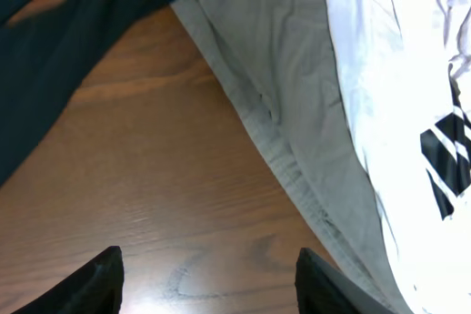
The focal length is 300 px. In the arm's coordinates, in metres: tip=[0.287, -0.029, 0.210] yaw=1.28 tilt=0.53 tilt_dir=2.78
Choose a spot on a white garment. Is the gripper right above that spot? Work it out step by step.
White garment: at (399, 37)
Spot straight below the gripper: (202, 216)
Gap right in the image ≈ 0.212 m
Gap up in the image ≈ 0.192 m
Image right, in the arm's axes = (cos(yaw), sin(yaw)) = (cos(1.28), sin(1.28)) = (0.287, 0.958)
Image up, in the arm's axes = (-sin(yaw), cos(yaw)) = (-0.958, 0.287)
Move = gap right × image right + gap up × image up = 0.212 × (0.287, 0.958) + 0.192 × (-0.958, 0.287) = (-0.123, 0.258) m
New position = tip + move = (0.287, -0.029) + (-0.123, 0.258) = (0.164, 0.229) m
Length of the move = √((-0.123)² + 0.258²) = 0.286 m
Lined up (within 0.02 m)? 0.286 ≥ 0.02, so no
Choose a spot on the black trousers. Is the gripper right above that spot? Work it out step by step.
Black trousers: at (4, 73)
Spot straight below the gripper: (202, 216)
Gap right in the image ≈ -0.216 m
Gap up in the image ≈ 0.153 m
Image right, in the arm's axes = (cos(yaw), sin(yaw)) = (cos(1.28), sin(1.28)) = (0.287, 0.958)
Image up, in the arm's axes = (-sin(yaw), cos(yaw)) = (-0.958, 0.287)
Move = gap right × image right + gap up × image up = -0.216 × (0.287, 0.958) + 0.153 × (-0.958, 0.287) = (-0.209, -0.163) m
New position = tip + move = (0.287, -0.029) + (-0.209, -0.163) = (0.078, -0.192) m
Length of the move = √((-0.209)² + (-0.163)²) = 0.265 m
Lined up (within 0.02 m)? 0.265 ≥ 0.02, so no
